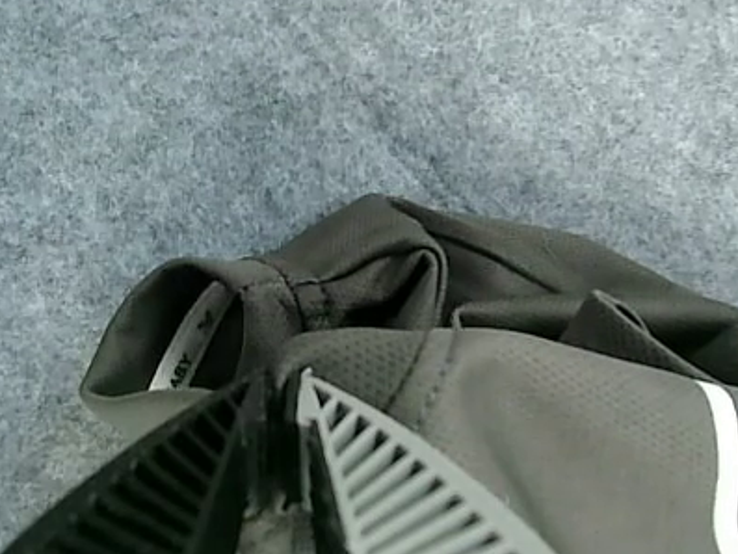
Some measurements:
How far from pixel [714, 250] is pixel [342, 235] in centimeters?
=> The distance is about 10.3 centimetres.
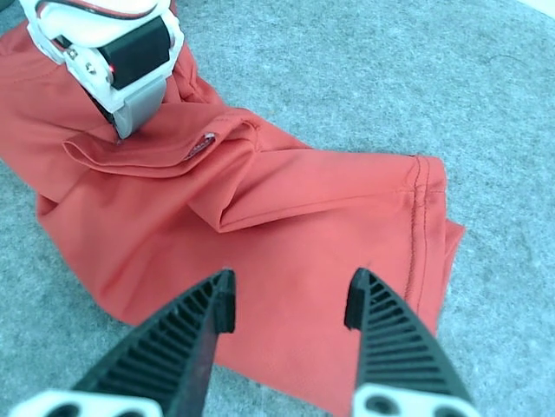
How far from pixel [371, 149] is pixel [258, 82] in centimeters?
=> The distance is about 9.2 centimetres.
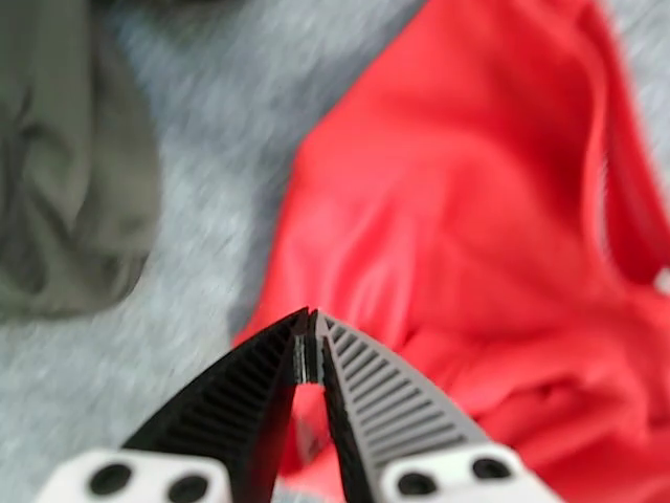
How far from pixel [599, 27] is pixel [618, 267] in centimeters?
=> The distance is about 6.8 centimetres.
